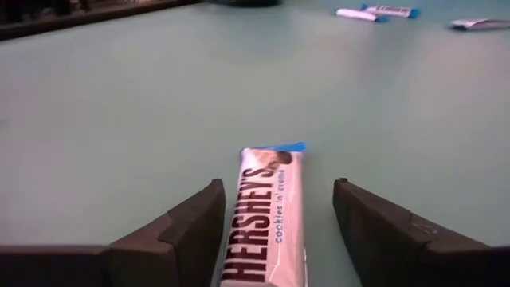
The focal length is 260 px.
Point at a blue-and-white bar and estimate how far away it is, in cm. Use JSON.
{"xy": [267, 219], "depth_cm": 9.5}
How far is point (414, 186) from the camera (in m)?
0.116
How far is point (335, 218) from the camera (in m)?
0.106
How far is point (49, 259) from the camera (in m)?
0.035
